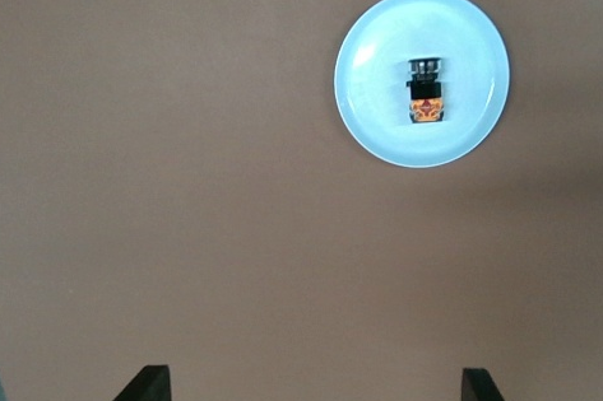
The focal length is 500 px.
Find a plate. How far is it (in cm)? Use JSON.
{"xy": [370, 88], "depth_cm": 54.7}
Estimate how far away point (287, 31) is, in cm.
54.8
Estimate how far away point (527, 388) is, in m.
0.629
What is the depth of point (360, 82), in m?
0.545
